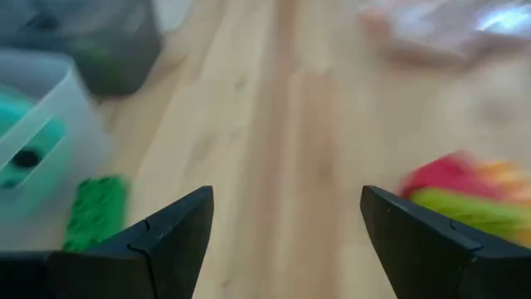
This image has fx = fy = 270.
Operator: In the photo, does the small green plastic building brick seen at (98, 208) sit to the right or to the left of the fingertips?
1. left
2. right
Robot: 1
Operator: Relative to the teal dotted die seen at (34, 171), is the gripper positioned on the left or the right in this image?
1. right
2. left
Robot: 1
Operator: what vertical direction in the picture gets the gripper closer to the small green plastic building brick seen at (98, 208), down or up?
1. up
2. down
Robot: 2
